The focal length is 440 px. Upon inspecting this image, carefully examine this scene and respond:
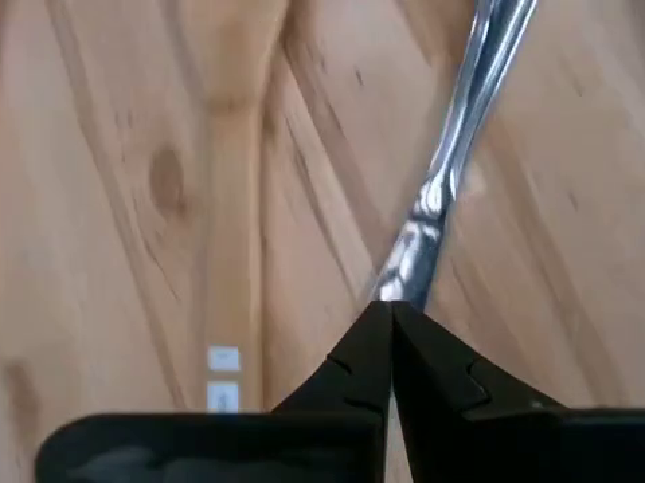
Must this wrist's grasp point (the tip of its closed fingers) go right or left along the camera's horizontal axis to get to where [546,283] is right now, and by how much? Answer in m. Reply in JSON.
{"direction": "right", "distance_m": 0.049}

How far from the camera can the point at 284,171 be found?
0.533ft

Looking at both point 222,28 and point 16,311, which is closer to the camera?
point 222,28

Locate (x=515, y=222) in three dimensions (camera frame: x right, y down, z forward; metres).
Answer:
(0.060, -0.006, 0.130)

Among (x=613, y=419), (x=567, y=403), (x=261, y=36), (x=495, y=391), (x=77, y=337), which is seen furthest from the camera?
(x=77, y=337)

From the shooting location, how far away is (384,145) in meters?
0.149

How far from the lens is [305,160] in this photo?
0.160m

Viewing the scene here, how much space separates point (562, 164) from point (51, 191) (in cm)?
21.2

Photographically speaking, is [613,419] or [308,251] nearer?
[613,419]

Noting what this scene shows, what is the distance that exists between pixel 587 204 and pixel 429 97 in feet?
0.199

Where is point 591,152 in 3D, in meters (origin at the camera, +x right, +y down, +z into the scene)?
(0.080, -0.027, 0.124)

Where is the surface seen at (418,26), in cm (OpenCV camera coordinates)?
(3.3, -7.5, 14.8)

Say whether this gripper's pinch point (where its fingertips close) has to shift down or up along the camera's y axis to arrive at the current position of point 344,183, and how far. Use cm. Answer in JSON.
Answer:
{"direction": "up", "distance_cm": 3.9}

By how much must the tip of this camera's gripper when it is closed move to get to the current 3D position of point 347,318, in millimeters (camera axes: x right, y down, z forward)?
(-10, 8, 40)

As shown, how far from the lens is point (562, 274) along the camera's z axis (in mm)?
124

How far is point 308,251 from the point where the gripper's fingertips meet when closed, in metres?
0.055

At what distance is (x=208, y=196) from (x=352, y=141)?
0.061 m

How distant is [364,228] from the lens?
0.149 m

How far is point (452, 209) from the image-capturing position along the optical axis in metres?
0.138

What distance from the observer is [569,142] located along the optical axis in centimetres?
12.6

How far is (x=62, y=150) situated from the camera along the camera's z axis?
0.678 feet

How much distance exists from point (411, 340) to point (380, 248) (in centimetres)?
6.8

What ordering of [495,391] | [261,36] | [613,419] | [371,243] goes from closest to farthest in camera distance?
[613,419] → [495,391] → [371,243] → [261,36]

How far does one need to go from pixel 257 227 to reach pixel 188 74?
72mm

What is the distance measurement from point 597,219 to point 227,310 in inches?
5.03

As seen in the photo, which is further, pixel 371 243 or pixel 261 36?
pixel 261 36

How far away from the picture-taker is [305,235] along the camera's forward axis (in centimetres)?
15.7
